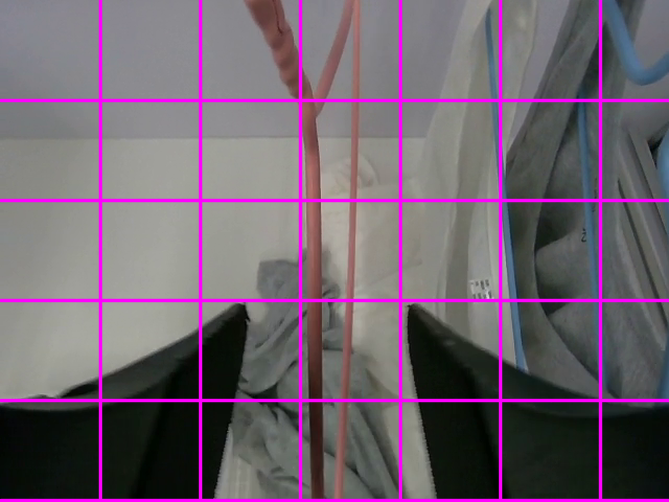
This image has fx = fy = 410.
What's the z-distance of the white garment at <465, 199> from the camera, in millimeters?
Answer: 285 millimetres
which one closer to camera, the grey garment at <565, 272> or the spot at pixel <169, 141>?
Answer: the grey garment at <565, 272>
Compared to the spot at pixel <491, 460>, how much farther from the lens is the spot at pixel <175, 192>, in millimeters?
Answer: 515 millimetres
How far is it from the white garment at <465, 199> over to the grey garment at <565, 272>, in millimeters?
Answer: 79 millimetres
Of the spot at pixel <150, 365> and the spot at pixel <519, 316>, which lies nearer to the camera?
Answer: the spot at pixel <150, 365>
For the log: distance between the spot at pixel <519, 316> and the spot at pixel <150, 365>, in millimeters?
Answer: 238 millimetres
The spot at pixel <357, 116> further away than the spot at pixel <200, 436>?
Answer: yes
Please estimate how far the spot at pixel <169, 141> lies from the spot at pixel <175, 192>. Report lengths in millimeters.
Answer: 94 millimetres
